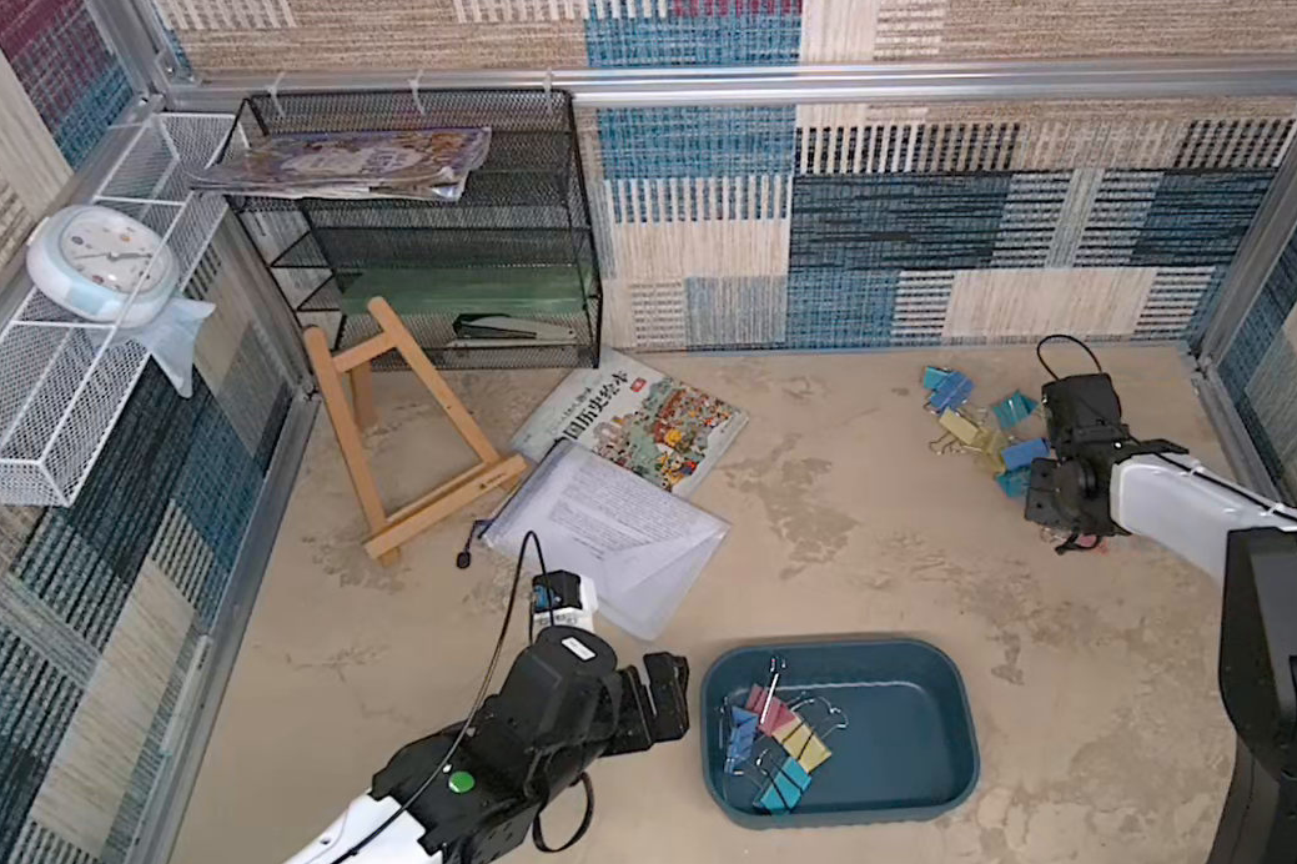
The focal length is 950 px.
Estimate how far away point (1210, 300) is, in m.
1.206
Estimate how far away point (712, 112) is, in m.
1.004
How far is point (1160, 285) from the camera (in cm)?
119.8
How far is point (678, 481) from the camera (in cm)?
109.8
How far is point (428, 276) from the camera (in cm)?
112.0
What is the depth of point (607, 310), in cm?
119.5
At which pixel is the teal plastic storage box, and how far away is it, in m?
(916, 762), 0.893 m
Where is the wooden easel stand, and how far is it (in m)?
(497, 472), 1.050 m
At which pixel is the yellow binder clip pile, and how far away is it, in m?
(959, 433), 1.133 m
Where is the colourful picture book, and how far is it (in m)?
(670, 430), 1.139 m
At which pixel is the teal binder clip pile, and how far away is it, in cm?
(1016, 406), 110.6 cm
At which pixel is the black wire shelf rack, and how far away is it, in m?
(511, 257), 1.139 m
